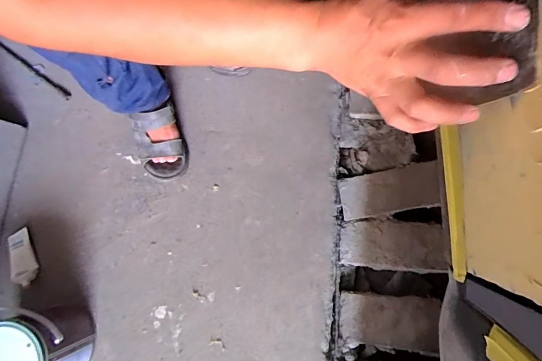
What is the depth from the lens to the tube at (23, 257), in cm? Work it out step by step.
Edges: (21, 228), (25, 288)
Physical span across the line of sight: about 12.6 cm
Apparent span = sqrt((25 - 21)^2 + (288 - 228)^2) = 60 px
Focal length: about 350 px
Distance from the camera = focal length * physical span / apparent span = 350 * 12.6 / 60 = 73.5 cm
